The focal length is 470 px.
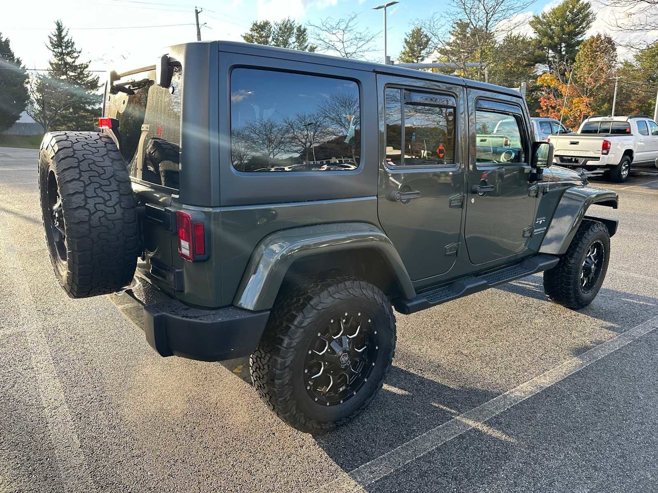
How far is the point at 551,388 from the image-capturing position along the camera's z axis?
3.09m

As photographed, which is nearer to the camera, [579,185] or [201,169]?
[201,169]

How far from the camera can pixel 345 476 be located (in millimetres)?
2309

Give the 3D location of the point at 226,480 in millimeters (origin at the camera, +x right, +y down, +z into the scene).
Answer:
(-495, 1133, 2258)

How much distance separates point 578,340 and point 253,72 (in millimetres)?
3269

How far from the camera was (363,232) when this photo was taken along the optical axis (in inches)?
102

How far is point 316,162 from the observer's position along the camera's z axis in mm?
2559

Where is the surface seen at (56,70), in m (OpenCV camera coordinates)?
(-27.79, -17.97, 47.53)

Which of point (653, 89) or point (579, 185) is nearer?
point (579, 185)

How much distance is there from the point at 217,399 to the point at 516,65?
46.0 metres

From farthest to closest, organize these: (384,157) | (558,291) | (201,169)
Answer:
(558,291) → (384,157) → (201,169)

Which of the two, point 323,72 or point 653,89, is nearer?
point 323,72

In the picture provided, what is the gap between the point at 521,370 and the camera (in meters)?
3.33

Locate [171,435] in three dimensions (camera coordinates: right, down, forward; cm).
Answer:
(-87, 104, 257)

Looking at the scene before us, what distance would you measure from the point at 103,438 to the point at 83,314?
1.91 m

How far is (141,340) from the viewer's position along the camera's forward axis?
3.66 metres

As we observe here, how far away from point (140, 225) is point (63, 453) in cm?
124

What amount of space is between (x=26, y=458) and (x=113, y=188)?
1439mm

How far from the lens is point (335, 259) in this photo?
9.08 ft

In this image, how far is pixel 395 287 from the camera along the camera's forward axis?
10.1 ft

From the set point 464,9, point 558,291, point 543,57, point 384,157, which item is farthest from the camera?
point 543,57

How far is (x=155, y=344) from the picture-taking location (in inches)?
89.0

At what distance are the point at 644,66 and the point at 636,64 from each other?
635 centimetres
